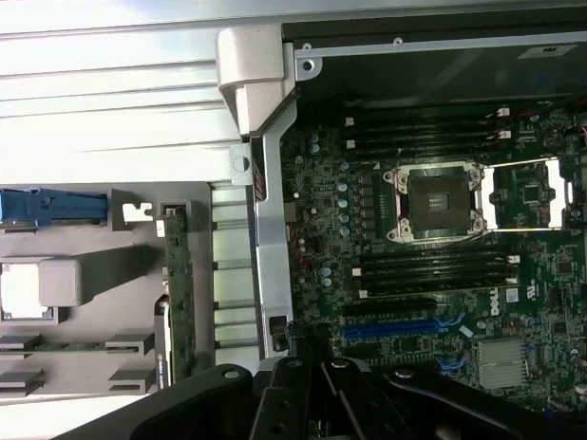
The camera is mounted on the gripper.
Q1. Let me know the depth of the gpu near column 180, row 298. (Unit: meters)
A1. Looks like 0.306 m.

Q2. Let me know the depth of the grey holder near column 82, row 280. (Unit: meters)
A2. Looks like 0.224 m.

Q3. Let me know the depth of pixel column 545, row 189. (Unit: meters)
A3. Looks like 0.347 m.

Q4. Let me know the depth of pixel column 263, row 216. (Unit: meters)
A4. Looks like 0.216 m.

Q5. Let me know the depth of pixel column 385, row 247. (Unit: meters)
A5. Looks like 0.353 m.

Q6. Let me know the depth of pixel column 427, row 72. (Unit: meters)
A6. Looks like 0.254 m.

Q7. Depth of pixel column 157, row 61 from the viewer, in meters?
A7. It's roughly 0.365 m from the lens.

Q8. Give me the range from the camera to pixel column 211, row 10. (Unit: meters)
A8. The camera is 0.364 m from pixel column 211, row 10.

